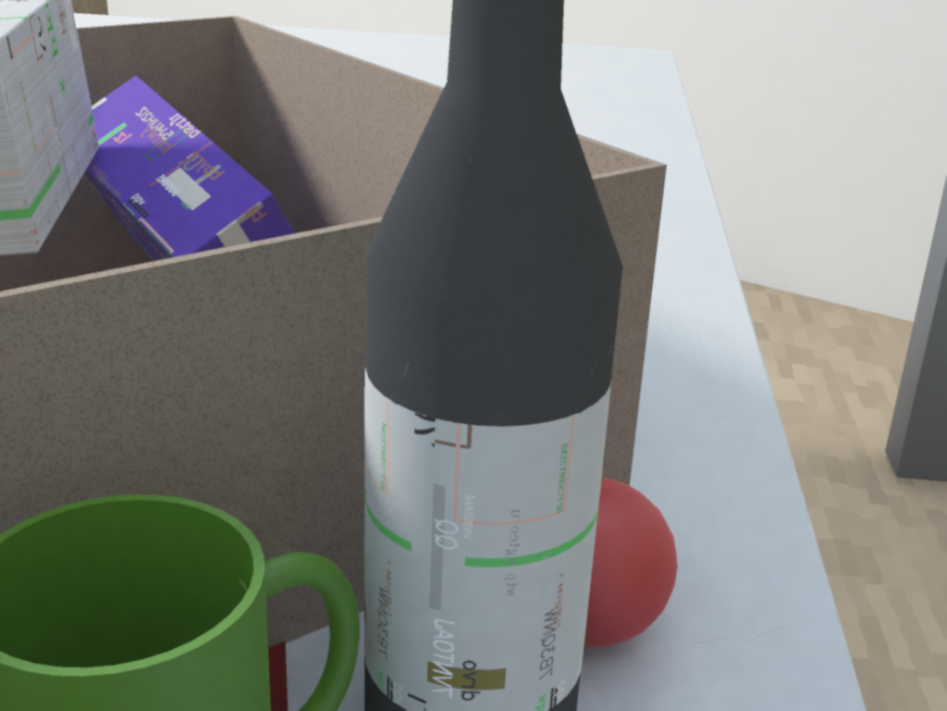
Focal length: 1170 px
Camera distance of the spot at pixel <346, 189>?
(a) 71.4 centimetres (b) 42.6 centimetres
(a) 71.4 centimetres
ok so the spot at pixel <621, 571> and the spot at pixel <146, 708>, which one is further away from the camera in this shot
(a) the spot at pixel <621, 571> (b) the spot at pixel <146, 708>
(a) the spot at pixel <621, 571>
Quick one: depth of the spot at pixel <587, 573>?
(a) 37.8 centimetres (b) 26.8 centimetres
(a) 37.8 centimetres
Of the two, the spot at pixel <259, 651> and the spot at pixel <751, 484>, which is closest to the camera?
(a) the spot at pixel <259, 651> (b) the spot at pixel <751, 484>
(a) the spot at pixel <259, 651>
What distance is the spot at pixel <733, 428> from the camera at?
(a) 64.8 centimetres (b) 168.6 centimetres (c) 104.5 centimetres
(a) 64.8 centimetres
